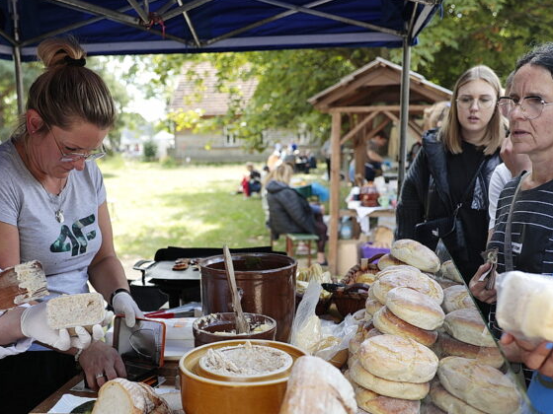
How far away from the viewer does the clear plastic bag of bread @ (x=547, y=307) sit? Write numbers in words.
Ninety-five centimetres.
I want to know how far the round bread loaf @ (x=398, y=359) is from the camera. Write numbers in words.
One hundred twenty-seven centimetres.
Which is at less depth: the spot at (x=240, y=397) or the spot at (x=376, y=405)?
The spot at (x=240, y=397).
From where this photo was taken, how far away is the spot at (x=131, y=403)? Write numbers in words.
One hundred eighteen centimetres.
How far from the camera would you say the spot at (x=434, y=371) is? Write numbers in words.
One hundred twenty-seven centimetres.
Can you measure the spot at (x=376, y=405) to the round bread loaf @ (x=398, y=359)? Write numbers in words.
Ten centimetres.
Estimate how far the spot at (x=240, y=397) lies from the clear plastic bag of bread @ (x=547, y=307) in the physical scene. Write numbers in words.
Forty-five centimetres.
